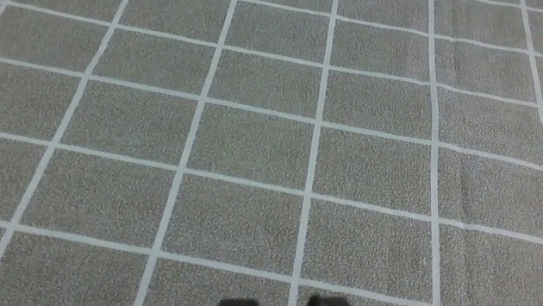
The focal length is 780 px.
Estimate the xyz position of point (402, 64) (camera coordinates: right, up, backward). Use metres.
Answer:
(0.062, 0.042, -0.369)

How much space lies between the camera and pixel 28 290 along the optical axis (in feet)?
0.830

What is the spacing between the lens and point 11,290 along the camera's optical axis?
25.3 centimetres

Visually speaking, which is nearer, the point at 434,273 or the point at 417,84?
the point at 434,273

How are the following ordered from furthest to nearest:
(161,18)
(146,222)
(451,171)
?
(161,18), (451,171), (146,222)

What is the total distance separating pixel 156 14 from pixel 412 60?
124 millimetres

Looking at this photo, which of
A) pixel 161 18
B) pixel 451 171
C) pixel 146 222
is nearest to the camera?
pixel 146 222

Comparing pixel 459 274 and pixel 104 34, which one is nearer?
pixel 459 274

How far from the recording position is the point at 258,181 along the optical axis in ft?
0.993

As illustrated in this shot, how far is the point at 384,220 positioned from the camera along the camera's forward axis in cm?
29.7

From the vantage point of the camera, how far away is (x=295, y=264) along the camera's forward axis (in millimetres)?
276

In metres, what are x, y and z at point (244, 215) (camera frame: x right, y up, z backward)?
(-0.010, -0.023, -0.289)

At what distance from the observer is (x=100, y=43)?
34.9 cm

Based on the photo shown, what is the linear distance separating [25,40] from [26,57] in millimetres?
12

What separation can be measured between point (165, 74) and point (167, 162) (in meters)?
0.054

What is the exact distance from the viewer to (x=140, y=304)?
0.255m

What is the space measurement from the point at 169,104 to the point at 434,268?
127mm

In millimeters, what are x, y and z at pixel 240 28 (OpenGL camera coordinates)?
(-15, 59, -371)

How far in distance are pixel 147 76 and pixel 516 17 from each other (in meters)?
0.200

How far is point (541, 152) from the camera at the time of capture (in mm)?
338

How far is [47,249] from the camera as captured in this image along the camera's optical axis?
0.872ft

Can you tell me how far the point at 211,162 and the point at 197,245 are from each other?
42 millimetres

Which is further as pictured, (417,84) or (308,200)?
(417,84)
